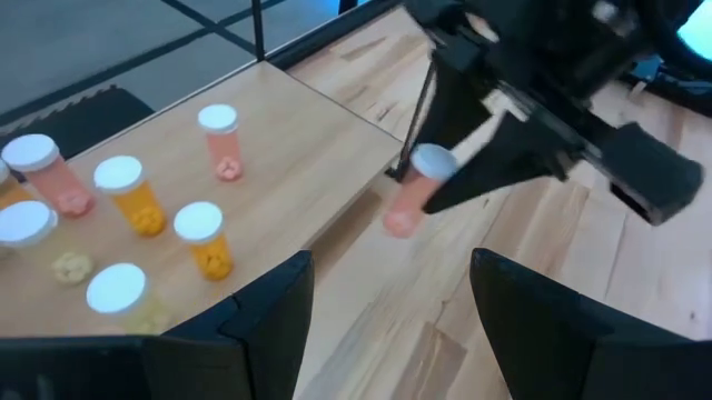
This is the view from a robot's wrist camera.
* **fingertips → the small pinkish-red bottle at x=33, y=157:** 24.5 centimeters
